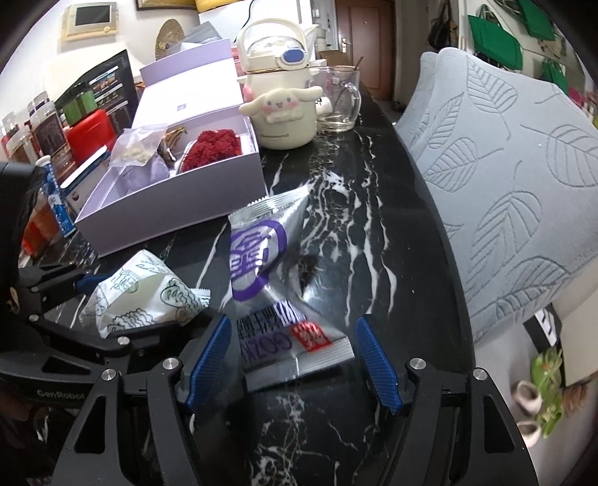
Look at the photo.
Say the depth of the spot at pixel (320, 372). In centimeters, please. Answer: 12.5 centimeters
Say the depth of the spot at pixel (339, 360). In centimeters, please. Answer: 10.5 centimeters
Say the depth of the spot at pixel (311, 87). In centimeters, please. Answer: 21.5 centimeters
Say the depth of the spot at pixel (413, 163). In centimeters, please. Answer: 26.7 centimeters
